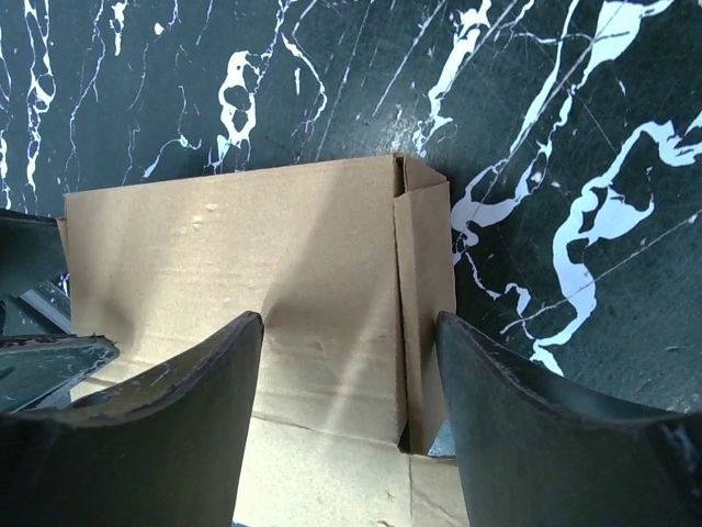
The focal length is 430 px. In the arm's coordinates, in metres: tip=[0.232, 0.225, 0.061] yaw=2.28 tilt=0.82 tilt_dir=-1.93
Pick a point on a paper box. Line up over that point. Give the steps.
Paper box: pixel (274, 275)
Where the gripper would land: (350, 324)
Offset right in the image: about -0.024 m
Offset up in the image: about 0.017 m
Image right, in the arm's axes = (cos(yaw), sin(yaw)) = (cos(2.28), sin(2.28)) = (-0.651, 0.759)
Image up, in the arm's axes = (-sin(yaw), cos(yaw)) = (-0.759, -0.651)
Move = offset right * image right + offset up * image up = -0.024 * (-0.651, 0.759) + 0.017 * (-0.759, -0.651) = (0.003, -0.029) m
Goal = tip + move = (0.232, 0.225) + (0.003, -0.029) = (0.235, 0.196) m
Length of the move = sqrt(0.003^2 + (-0.029)^2) = 0.029 m
Lined up already (within 0.02 m)? 0.029 >= 0.02, so no
